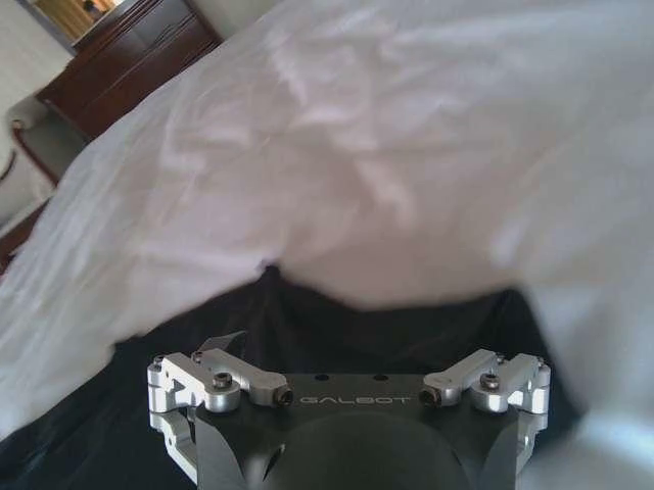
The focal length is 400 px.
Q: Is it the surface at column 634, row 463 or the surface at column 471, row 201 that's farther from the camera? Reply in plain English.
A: As for the surface at column 634, row 463 and the surface at column 471, row 201, the farther away is the surface at column 471, row 201.
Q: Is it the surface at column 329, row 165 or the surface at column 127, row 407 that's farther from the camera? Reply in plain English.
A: As for the surface at column 329, row 165 and the surface at column 127, row 407, the farther away is the surface at column 329, row 165.
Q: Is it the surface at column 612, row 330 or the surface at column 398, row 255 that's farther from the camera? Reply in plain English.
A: As for the surface at column 612, row 330 and the surface at column 398, row 255, the farther away is the surface at column 398, row 255.
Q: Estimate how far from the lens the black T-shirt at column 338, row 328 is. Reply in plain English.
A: By my estimate, the black T-shirt at column 338, row 328 is 254 millimeters from the camera.
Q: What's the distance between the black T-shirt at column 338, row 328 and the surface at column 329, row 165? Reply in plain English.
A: The direct distance between the black T-shirt at column 338, row 328 and the surface at column 329, row 165 works out to 181 millimeters.
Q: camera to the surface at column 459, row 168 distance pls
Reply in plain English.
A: The depth of the surface at column 459, row 168 is 285 millimeters.
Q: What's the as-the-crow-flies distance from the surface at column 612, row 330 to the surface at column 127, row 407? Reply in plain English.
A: In the real scene, the surface at column 612, row 330 and the surface at column 127, row 407 are separated by 317 millimeters, point to point.
